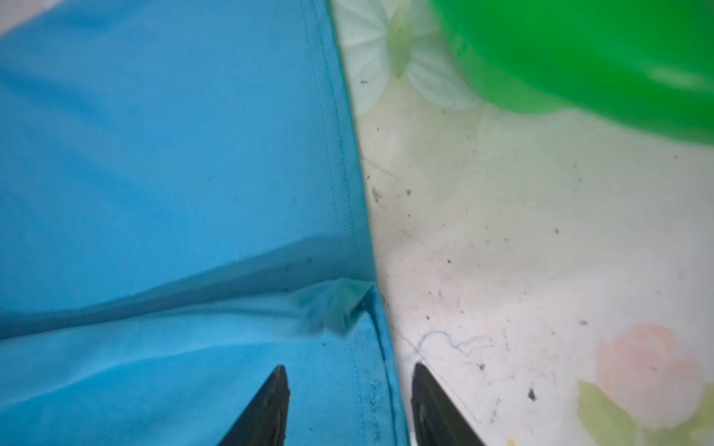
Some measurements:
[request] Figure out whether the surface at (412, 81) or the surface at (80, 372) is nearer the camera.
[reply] surface at (412, 81)
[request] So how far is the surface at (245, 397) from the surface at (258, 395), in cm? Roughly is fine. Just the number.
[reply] 10
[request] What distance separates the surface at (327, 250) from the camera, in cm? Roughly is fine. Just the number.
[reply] 14
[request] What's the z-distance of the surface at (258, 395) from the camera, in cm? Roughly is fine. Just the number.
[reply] 8
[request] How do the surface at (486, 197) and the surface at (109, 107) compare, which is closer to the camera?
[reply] surface at (486, 197)
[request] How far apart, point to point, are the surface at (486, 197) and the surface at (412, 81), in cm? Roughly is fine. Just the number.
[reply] 7
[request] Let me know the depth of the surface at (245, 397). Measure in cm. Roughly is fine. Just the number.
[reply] 16
